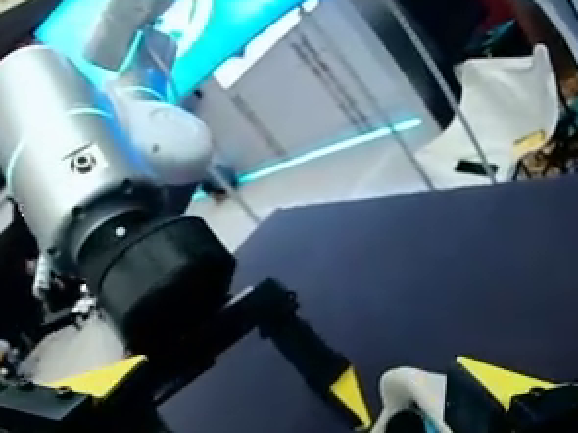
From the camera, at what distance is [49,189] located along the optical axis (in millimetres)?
227

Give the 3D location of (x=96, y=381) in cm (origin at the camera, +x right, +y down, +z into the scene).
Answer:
(-4.7, 4.0, 8.8)

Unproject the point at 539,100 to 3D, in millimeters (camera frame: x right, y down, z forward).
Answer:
(842, -387, 1175)

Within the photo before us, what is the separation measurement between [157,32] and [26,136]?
0.469m

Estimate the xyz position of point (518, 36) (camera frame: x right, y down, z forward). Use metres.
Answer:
(1.206, -0.950, 1.800)

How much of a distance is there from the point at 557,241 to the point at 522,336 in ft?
0.371

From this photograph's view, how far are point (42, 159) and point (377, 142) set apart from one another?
11.991 ft

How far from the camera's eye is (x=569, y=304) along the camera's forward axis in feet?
0.938

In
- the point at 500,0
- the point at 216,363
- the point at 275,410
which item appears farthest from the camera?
the point at 500,0

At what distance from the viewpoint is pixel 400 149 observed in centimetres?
318.2

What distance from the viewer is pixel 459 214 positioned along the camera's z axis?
0.513 meters

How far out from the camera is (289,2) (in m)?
1.324

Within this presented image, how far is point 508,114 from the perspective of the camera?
133.0 cm

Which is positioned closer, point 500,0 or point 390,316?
point 390,316

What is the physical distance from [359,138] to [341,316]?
145.24 inches

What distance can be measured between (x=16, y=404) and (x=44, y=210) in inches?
7.65

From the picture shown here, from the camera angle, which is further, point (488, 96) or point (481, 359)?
point (488, 96)

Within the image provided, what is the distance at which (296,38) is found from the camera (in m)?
3.616

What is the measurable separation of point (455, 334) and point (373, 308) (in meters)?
0.135

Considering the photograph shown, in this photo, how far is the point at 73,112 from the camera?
0.833 ft

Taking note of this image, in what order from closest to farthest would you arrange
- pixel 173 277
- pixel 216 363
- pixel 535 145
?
pixel 173 277
pixel 216 363
pixel 535 145

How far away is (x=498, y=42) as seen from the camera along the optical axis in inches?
68.40

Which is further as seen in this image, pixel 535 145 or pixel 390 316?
pixel 535 145
